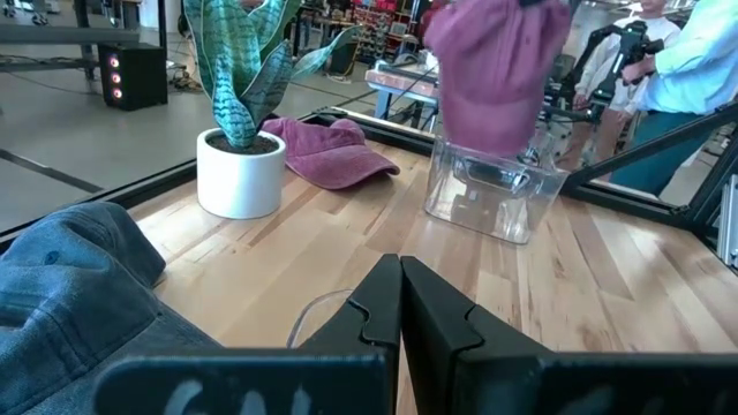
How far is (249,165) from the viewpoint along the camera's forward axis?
392 millimetres

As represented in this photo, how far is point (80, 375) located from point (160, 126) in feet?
11.12

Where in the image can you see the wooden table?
(600,301)

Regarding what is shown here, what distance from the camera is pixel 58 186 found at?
2.03 meters

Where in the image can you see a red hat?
(329, 150)

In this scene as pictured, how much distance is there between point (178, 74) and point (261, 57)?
4.26 m

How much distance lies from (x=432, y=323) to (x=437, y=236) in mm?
410

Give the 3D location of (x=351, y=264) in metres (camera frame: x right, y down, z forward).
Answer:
(-0.022, 0.055, 0.387)

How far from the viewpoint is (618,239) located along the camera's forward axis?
1.888 feet

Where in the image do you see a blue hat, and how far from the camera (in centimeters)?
[85, 293], 20.6 centimeters

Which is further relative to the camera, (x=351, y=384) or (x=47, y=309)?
(x=47, y=309)

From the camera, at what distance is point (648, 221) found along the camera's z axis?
2.200ft

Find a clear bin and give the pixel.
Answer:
(487, 197)

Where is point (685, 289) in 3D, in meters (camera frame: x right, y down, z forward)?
(0.400, 0.100, 0.471)

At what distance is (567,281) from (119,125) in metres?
3.43

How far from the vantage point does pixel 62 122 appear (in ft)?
9.01

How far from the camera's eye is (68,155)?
7.670ft

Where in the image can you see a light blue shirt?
[703,52]

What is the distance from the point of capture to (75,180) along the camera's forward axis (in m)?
2.10

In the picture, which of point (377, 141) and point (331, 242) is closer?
point (331, 242)

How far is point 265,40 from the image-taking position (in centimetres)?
37.9

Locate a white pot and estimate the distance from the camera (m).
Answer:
(240, 173), 0.393 m

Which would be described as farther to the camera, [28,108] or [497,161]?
[28,108]
